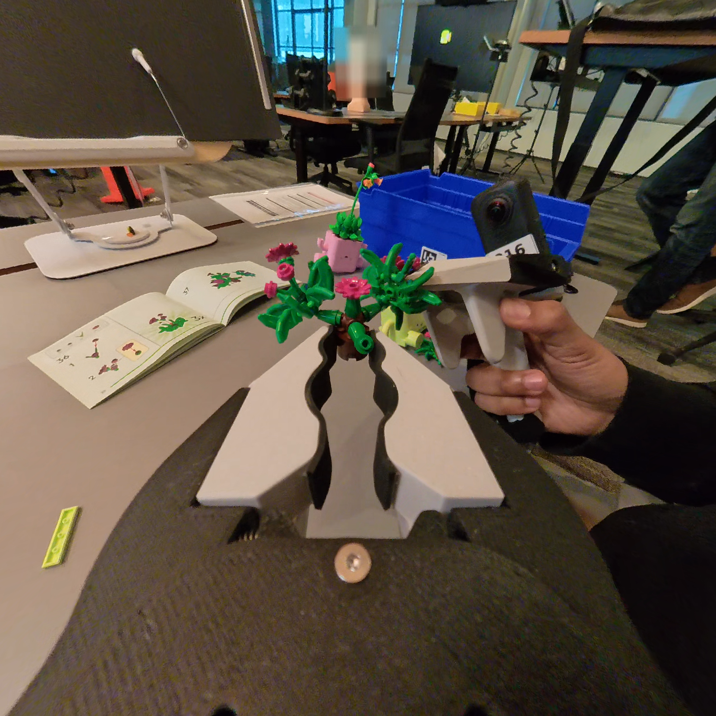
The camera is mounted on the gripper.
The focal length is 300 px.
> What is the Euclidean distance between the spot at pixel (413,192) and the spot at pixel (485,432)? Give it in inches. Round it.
23 inches
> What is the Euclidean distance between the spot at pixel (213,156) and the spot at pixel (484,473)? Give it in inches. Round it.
20 inches
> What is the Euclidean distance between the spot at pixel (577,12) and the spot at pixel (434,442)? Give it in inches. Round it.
311 inches
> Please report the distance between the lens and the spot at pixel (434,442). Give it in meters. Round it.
0.08 meters
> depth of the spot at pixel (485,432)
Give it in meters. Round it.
0.08 meters
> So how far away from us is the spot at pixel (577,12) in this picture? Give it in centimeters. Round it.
470 centimeters
